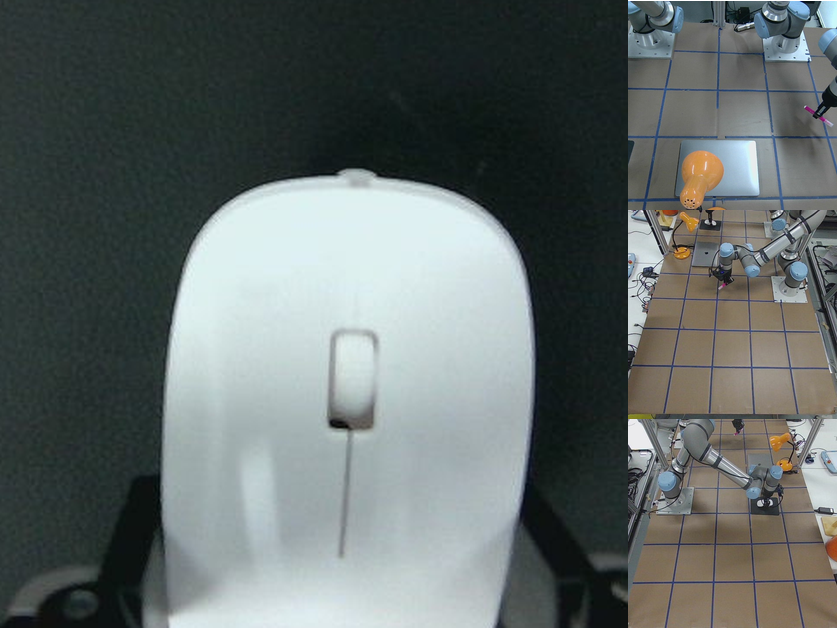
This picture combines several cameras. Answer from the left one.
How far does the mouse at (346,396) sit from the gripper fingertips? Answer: approximately 37 mm
